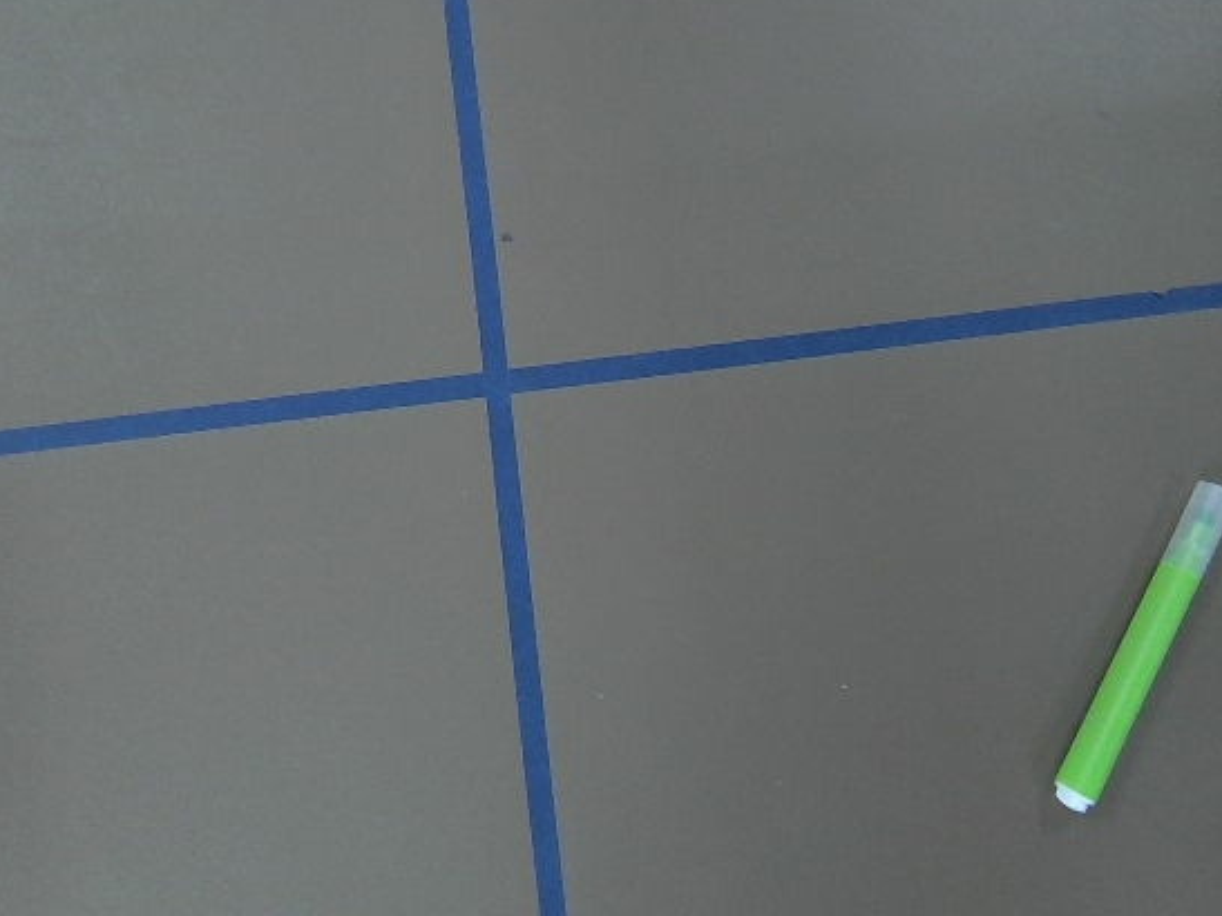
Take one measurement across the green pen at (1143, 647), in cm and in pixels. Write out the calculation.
Real span ≈ 13.7 cm
Endpoints: (1068, 808), (1221, 485)
Span in pixels = √((1221 − 1068)² + (808 − 485)²) = 357 px
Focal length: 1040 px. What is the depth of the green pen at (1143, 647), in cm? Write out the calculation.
Depth = focal length × real span / span in pixels = 1040 × 13.7 / 357 = 39.9 cm
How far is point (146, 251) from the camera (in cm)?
43.3
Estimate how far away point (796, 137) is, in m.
0.43
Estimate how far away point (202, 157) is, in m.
0.44
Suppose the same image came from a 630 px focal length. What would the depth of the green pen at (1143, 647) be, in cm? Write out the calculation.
Depth = focal length × real span / span in pixels = 630 × 13.7 / 357 = 24.2 cm
